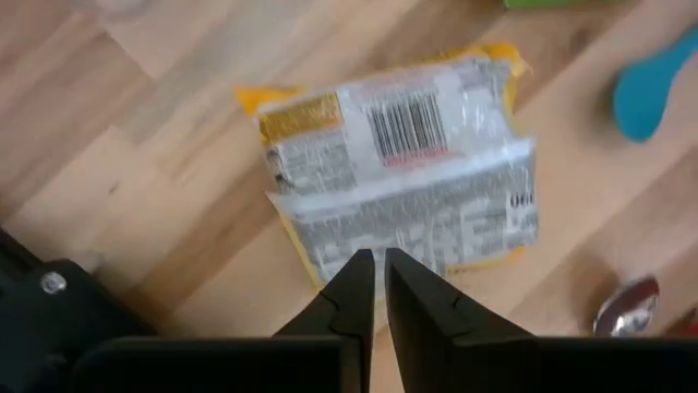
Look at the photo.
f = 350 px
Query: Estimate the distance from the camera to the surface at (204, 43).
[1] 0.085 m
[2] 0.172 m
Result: [2] 0.172 m
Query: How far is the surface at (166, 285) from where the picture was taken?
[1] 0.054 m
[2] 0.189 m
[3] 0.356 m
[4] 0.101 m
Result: [2] 0.189 m
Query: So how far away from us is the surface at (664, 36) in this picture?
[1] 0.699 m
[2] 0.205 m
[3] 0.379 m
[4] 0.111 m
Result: [2] 0.205 m
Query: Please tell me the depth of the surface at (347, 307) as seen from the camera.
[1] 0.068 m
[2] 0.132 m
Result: [1] 0.068 m
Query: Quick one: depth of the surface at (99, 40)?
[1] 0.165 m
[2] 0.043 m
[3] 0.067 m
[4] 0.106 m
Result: [1] 0.165 m
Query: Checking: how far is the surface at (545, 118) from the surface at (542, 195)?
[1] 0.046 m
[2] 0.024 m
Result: [1] 0.046 m
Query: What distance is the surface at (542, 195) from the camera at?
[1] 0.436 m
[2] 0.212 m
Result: [2] 0.212 m
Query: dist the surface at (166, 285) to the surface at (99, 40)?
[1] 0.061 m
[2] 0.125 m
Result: [2] 0.125 m
